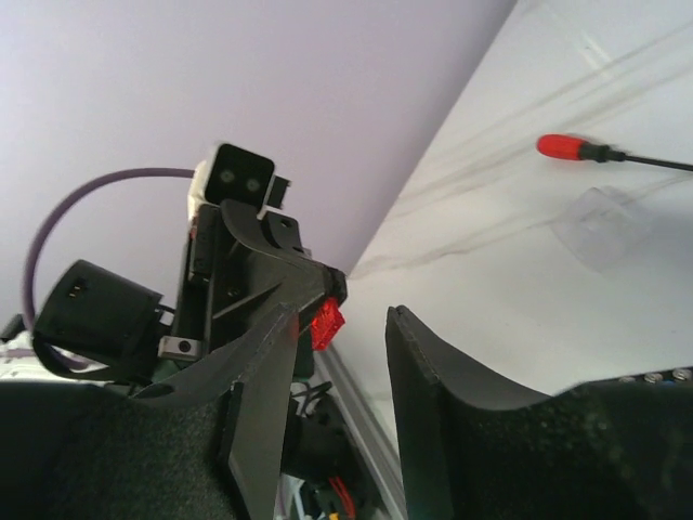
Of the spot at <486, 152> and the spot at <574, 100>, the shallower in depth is the spot at <574, 100>.
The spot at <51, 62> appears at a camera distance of 22.1 in.
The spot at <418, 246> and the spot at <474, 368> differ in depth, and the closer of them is the spot at <474, 368>.
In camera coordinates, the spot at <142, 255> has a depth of 26.7 in.
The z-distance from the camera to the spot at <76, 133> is 23.6 in.
